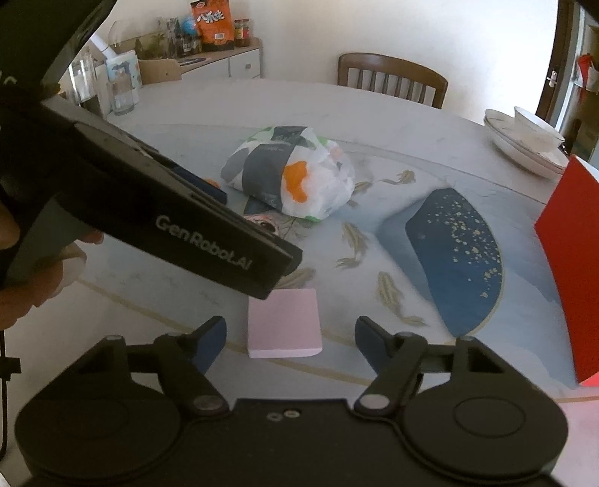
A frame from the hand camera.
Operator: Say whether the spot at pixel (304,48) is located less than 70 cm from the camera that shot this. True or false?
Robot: false
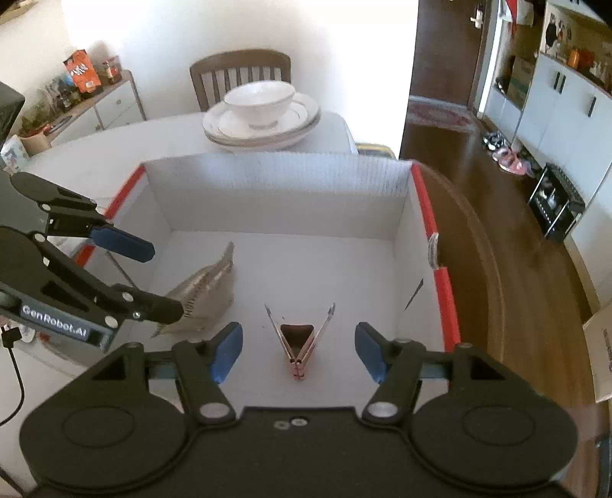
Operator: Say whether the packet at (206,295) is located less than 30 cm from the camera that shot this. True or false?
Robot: true
